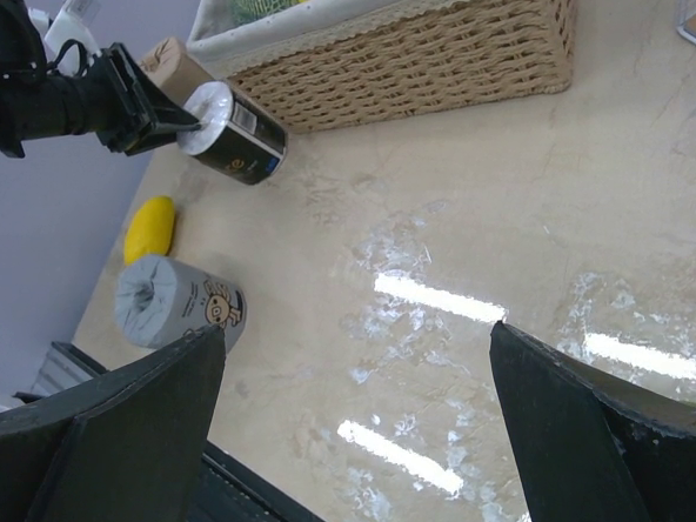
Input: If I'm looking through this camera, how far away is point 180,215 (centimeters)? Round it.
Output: 72 cm
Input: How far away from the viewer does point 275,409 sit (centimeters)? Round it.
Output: 51 cm
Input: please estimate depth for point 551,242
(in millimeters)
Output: 403 mm
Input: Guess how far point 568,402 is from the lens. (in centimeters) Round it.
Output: 9 cm
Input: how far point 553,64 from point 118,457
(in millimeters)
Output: 453 mm
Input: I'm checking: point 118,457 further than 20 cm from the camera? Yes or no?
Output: no
